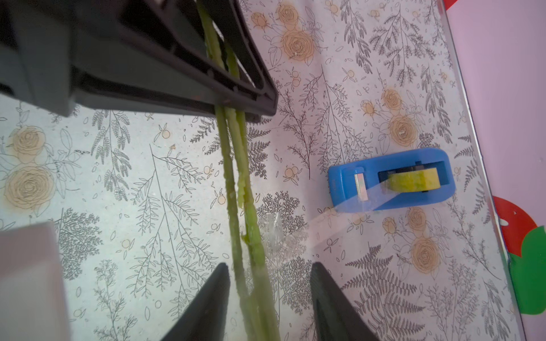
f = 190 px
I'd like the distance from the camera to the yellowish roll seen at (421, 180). Approximately 18.0 cm
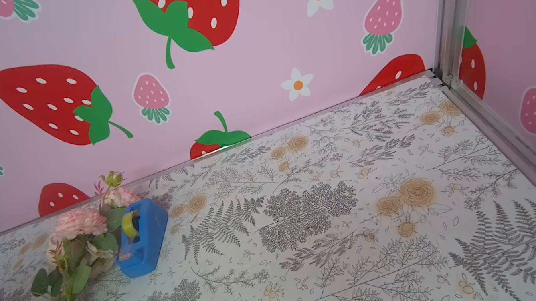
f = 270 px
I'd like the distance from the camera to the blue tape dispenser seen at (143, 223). Approximately 45.5 cm
